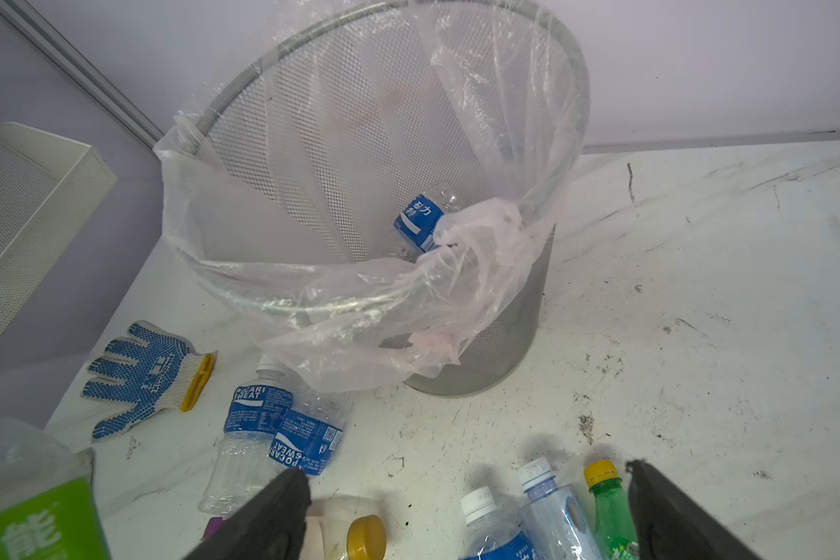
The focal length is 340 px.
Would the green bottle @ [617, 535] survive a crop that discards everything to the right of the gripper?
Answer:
No
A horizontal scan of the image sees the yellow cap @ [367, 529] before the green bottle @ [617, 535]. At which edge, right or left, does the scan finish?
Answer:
Right
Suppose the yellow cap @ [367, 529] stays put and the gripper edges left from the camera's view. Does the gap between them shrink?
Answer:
Yes
